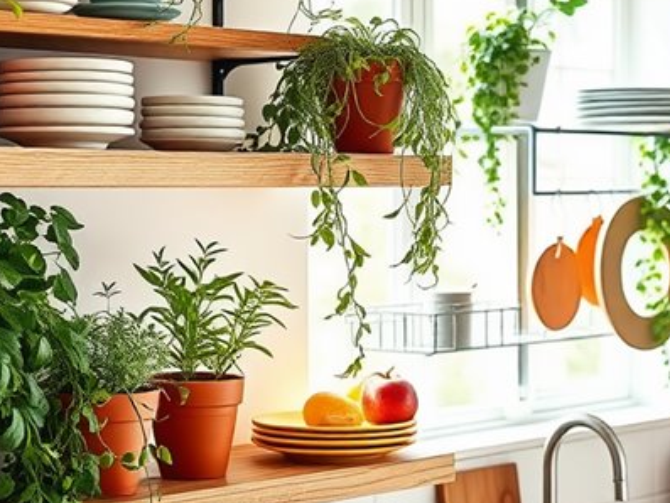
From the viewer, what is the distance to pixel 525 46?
358cm

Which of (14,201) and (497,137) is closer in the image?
(14,201)

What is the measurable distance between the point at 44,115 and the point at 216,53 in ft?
1.73

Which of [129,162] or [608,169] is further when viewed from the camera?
[608,169]

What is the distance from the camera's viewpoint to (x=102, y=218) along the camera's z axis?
292 centimetres

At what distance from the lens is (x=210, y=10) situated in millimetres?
3089

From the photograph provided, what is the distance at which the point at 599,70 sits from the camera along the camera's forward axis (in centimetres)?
411

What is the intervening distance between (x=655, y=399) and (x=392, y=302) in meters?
0.84

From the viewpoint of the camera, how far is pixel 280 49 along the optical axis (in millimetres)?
2837

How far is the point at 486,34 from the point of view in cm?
360

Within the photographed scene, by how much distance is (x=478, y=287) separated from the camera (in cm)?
382

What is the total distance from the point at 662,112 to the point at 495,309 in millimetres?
616

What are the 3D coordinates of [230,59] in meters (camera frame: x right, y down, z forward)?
(-0.17, -0.32, 3.08)

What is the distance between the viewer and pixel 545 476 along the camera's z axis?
11.7 ft

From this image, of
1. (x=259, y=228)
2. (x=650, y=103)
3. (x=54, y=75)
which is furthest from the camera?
(x=650, y=103)

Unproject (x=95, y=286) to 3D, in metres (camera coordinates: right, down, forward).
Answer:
(-0.37, 0.05, 2.91)

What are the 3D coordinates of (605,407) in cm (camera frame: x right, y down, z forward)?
(60, 35, 410)

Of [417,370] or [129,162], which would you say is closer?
[129,162]

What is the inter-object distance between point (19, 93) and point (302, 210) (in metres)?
0.85

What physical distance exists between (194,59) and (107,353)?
24.7 inches

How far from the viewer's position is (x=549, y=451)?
356 centimetres

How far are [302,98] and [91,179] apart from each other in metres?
0.47

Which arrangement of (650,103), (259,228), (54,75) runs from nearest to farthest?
(54,75), (259,228), (650,103)
